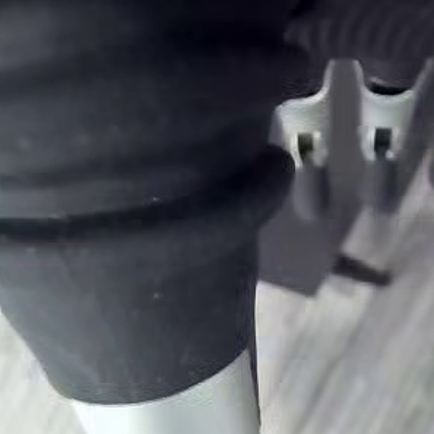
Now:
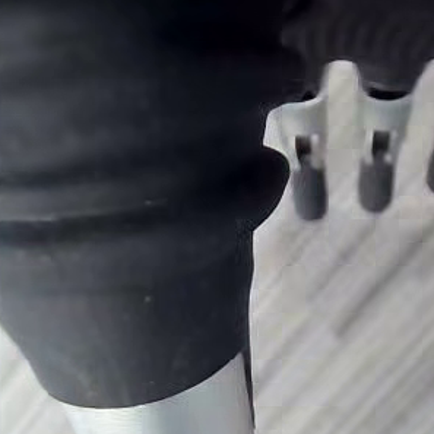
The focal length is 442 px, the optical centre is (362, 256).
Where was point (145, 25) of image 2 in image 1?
on the gripper
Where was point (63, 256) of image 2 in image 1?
on the gripper
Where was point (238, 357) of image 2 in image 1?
on the gripper
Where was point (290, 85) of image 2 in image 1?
on the gripper
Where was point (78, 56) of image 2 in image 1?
on the gripper
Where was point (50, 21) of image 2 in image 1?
on the gripper
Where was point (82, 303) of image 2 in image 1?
on the gripper
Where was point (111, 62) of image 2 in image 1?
on the gripper
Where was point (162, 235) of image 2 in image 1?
on the gripper
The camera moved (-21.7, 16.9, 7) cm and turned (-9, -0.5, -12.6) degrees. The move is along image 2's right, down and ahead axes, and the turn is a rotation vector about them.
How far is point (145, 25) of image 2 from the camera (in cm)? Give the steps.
Same point in image 1: it moves with the camera, so can't triangulate
Depth ≈ 3.9 cm
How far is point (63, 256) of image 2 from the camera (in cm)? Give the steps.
Same point in image 1: it moves with the camera, so can't triangulate
Depth ≈ 5.0 cm
